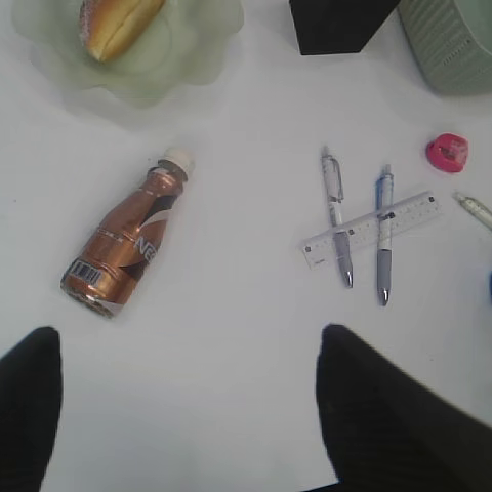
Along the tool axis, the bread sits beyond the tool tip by 41 cm.
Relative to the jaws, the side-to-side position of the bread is 7 cm left.
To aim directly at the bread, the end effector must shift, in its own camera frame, up.
